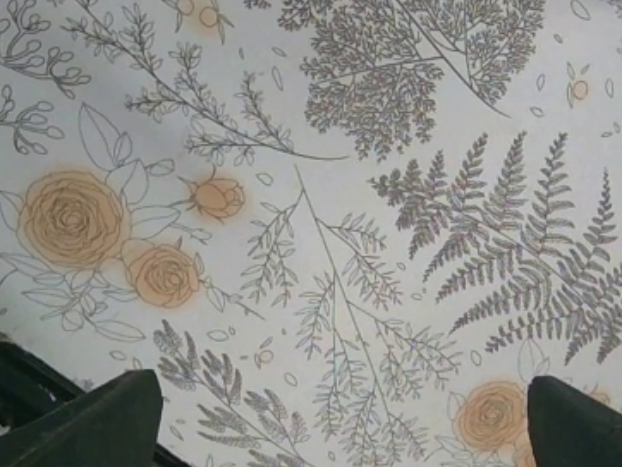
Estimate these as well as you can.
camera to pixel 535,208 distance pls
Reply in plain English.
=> 303 millimetres.
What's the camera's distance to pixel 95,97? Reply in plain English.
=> Close to 260 millimetres.
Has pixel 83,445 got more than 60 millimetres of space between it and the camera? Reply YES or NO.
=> YES
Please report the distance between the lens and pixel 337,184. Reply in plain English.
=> Around 284 millimetres.
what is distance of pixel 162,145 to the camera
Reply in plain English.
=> The camera is 268 millimetres from pixel 162,145.
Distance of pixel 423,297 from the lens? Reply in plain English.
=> It's 304 millimetres away.
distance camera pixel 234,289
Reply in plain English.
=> Roughly 287 millimetres from the viewpoint.
